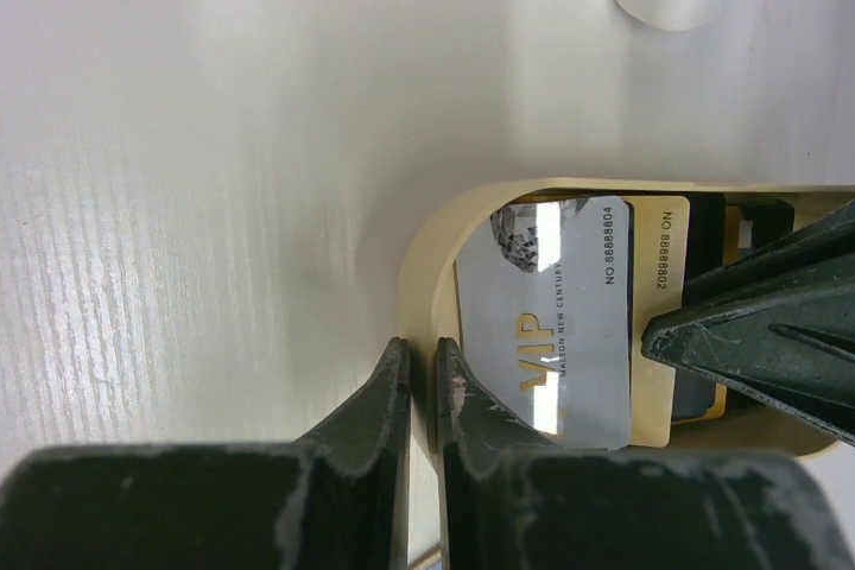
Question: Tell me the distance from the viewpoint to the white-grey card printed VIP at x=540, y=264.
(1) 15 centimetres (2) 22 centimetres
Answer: 1

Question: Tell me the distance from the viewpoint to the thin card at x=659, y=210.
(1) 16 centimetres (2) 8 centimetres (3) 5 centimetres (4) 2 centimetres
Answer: 1

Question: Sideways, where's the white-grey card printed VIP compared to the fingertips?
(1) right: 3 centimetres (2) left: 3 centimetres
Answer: 1

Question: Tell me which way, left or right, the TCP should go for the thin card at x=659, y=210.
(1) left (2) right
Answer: 2

